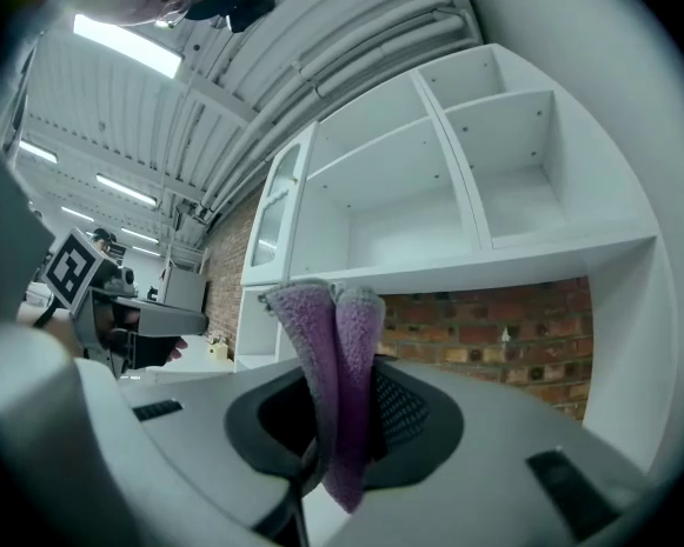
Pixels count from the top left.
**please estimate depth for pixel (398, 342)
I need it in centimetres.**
~53.6 centimetres.

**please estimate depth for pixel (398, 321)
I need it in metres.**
~0.552 metres.

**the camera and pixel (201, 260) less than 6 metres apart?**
Yes.

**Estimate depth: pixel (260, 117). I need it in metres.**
~1.015 metres.

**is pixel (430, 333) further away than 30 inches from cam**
No.

